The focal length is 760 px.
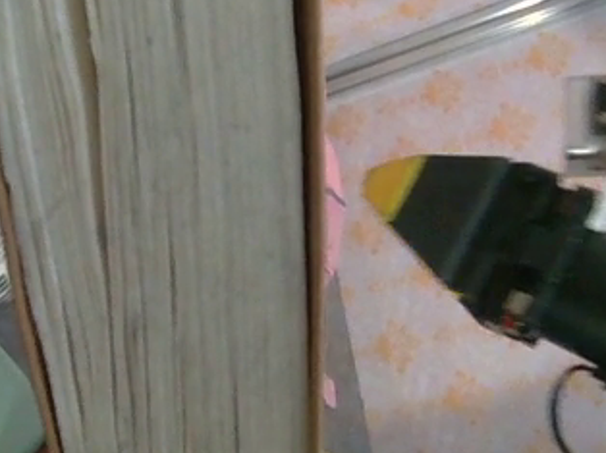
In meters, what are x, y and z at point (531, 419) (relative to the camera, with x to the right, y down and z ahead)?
(0.230, 0.196, 0.800)

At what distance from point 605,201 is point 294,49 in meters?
0.335

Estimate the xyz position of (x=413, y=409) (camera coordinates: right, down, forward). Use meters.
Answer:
(0.118, 0.199, 0.844)

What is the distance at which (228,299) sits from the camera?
0.047 meters

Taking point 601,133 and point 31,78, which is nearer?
point 31,78

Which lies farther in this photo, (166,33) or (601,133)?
(601,133)

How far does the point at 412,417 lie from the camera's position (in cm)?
84.3

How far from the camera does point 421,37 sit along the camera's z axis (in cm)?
93.1

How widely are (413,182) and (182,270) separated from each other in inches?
11.95

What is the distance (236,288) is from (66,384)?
0.012 m

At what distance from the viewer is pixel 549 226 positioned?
328 millimetres

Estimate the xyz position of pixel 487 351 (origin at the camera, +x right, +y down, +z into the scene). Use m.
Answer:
(0.194, 0.133, 0.833)

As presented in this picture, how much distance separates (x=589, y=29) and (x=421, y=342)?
1.306 ft

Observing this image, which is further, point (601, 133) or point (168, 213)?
point (601, 133)

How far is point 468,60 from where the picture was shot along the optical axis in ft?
3.042

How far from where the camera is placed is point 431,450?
2.715ft

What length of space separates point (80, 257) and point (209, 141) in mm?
11

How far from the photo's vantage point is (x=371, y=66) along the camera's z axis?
3.121 feet

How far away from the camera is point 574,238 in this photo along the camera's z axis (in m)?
0.326

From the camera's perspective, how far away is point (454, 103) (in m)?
0.921
